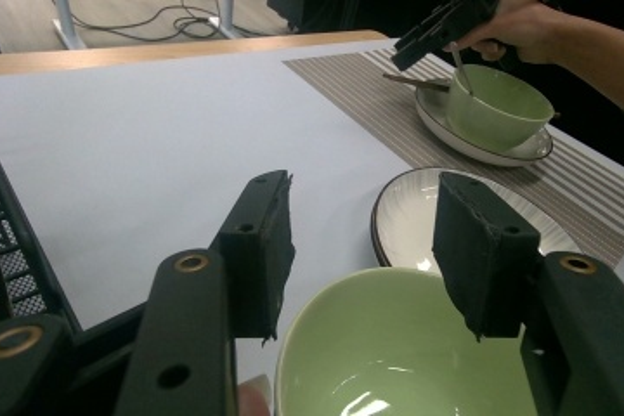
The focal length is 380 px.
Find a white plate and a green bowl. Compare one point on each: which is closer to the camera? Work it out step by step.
White plate: at (404, 210), depth ≈ 31.8 cm
Green bowl: at (500, 117), depth ≈ 39.3 cm
Compare the depths: 31.8 < 39.3
Closer: white plate
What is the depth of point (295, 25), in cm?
205.4
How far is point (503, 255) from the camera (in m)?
0.077
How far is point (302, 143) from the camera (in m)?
0.388
